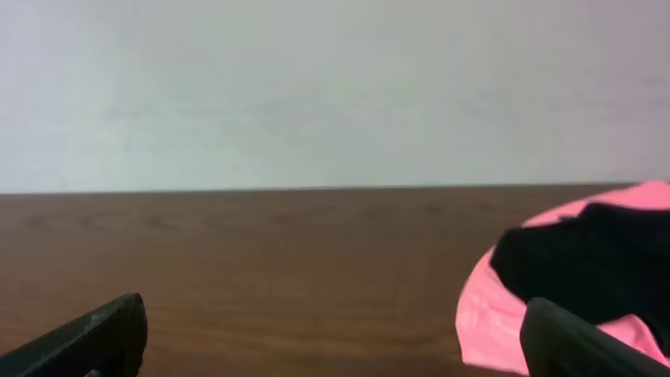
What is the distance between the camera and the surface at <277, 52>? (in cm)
approx. 54.8 centimetres
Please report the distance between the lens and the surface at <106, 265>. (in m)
approx. 0.462 metres
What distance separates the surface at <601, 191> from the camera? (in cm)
approx. 58.8 centimetres
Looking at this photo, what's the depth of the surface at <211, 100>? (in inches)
approx. 23.1 inches
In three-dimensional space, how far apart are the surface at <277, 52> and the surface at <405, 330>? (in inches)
approx. 16.2 inches
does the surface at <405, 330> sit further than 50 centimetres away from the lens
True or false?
false
